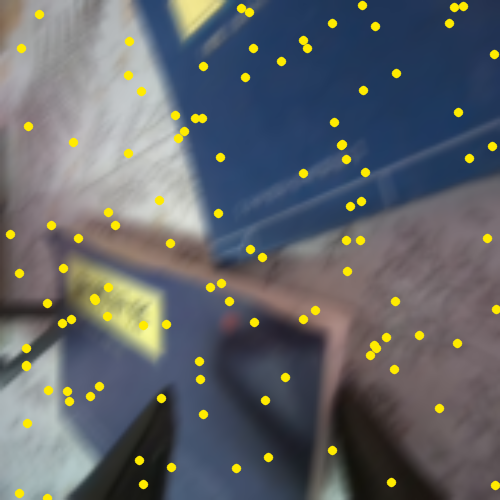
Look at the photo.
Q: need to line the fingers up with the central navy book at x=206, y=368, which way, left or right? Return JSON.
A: {"answer": "left"}
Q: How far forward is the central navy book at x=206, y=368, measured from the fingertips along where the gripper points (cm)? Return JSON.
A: {"answer_cm": 1.7}
